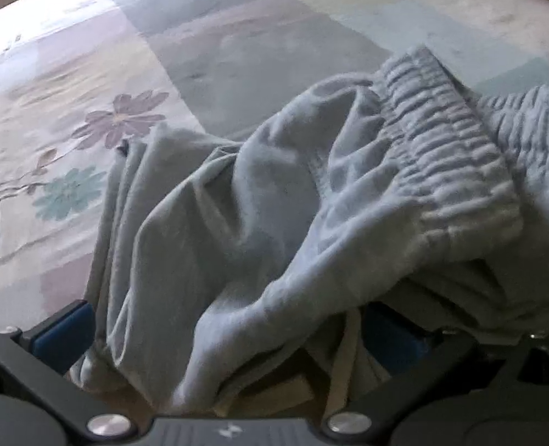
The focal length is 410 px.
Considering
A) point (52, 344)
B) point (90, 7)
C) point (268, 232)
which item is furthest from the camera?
point (90, 7)

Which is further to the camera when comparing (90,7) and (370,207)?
(90,7)

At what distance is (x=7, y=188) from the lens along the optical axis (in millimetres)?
335

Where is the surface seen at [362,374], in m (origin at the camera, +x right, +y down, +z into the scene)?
(0.038, 0.064, 0.163)

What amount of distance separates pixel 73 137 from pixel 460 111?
0.369 metres

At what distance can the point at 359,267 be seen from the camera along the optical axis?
0.112 metres

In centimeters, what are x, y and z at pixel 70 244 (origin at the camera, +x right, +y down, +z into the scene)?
(-15.3, 1.8, 28.2)

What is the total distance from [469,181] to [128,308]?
0.146 metres

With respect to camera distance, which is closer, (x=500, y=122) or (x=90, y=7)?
(x=500, y=122)

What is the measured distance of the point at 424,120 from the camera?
0.145m

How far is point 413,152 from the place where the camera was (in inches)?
5.33

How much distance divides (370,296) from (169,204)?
10.1cm

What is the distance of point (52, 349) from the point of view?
101 mm

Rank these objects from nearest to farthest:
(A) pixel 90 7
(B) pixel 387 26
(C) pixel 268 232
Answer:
(C) pixel 268 232
(B) pixel 387 26
(A) pixel 90 7

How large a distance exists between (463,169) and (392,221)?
0.031 meters

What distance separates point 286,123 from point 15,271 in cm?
23.2

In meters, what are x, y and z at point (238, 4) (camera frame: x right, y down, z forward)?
(-0.050, -0.343, 0.577)

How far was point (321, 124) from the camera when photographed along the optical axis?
0.618 feet

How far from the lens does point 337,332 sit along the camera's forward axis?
17.4 centimetres

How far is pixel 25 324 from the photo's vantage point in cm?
23.5

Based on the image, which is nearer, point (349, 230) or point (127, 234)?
point (349, 230)

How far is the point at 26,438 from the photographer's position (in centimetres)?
4.8
